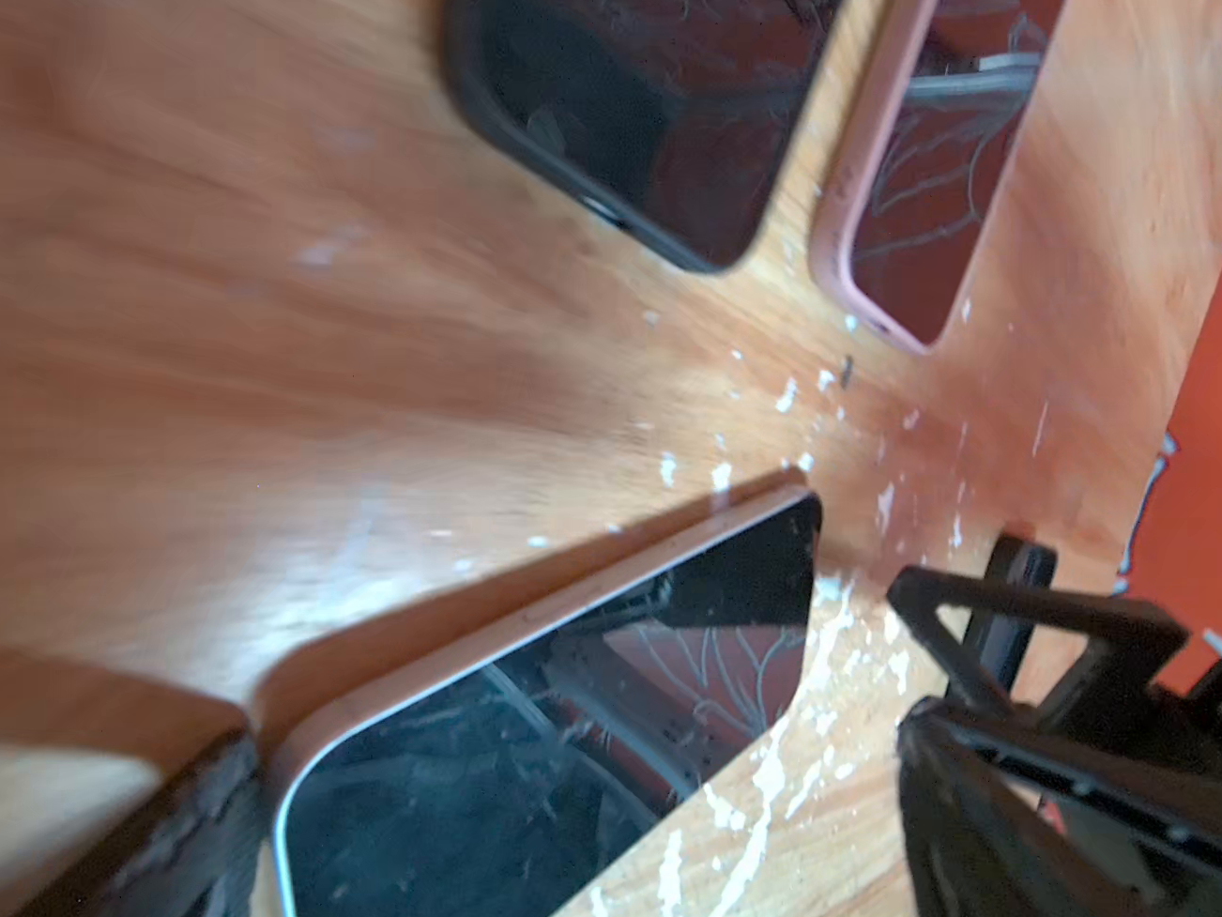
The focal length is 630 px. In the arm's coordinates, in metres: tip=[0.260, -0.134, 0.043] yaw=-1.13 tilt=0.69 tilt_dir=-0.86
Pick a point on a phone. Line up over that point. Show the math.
Phone: pixel (472, 782)
Spot straight below the gripper: (481, 675)
Offset right in the picture: about -0.003 m
Offset up in the picture: about -0.020 m
Picture right, in the arm's axes = (cos(yaw), sin(yaw)) = (cos(-1.13), sin(-1.13)) = (0.427, -0.904)
Picture up, in the arm's axes = (-sin(yaw), cos(yaw)) = (0.904, 0.427)
Move = offset right * picture right + offset up * picture up = -0.003 * (0.427, -0.904) + (-0.020) * (0.904, 0.427) = (-0.019, -0.006) m
Goal = tip + move = (0.260, -0.134) + (-0.019, -0.006) = (0.241, -0.140) m
Length of the move = sqrt((-0.019)^2 + (-0.006)^2) = 0.01992 m
Lined up already (within 0.02 m)? 0.01992 < 0.02, so yes
